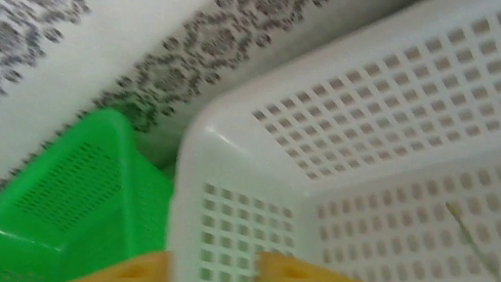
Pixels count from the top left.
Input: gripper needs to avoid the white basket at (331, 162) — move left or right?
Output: Left
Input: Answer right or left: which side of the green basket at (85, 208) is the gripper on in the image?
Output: Right
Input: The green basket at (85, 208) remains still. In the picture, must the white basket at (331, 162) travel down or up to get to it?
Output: Down
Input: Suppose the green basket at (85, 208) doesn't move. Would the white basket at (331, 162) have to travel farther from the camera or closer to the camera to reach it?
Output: Farther
